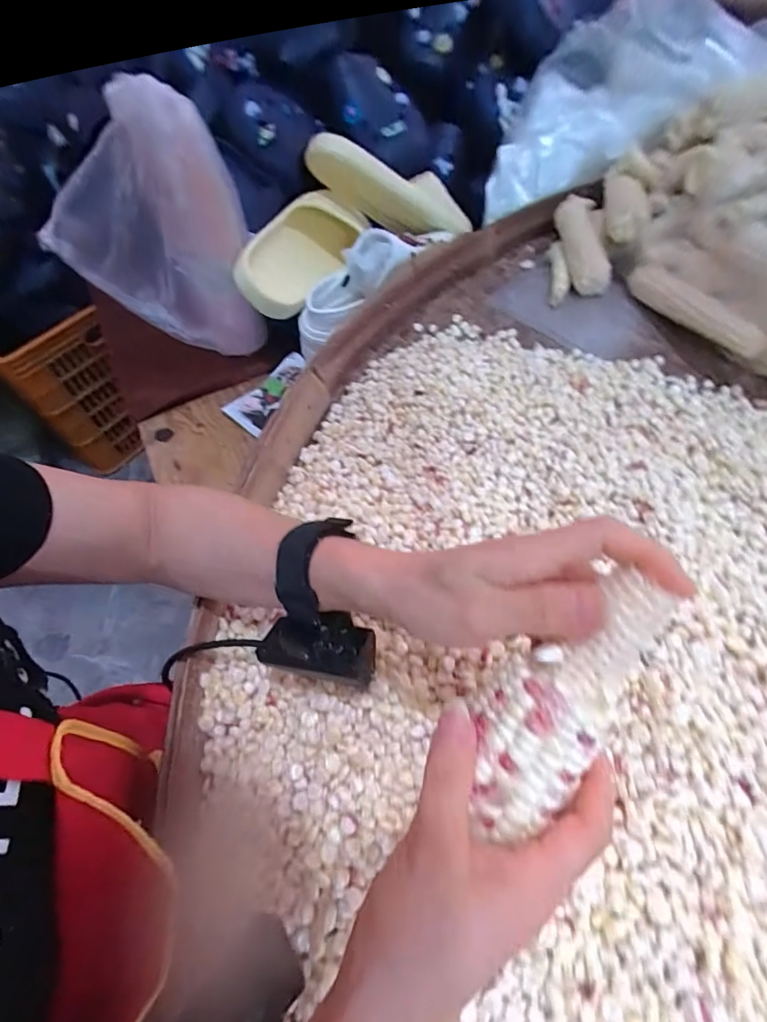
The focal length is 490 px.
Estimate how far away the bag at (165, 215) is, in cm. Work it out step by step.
Edge pixels: (38, 232), (264, 345)
Actual span ≈ 26.0 cm
Span in pixels = sqrt((264 - 38)^2 + (345 - 232)^2) = 253 px
Distance = focal length * actual span / span in pixels = 490 * 26.0 / 253 = 50.4 cm
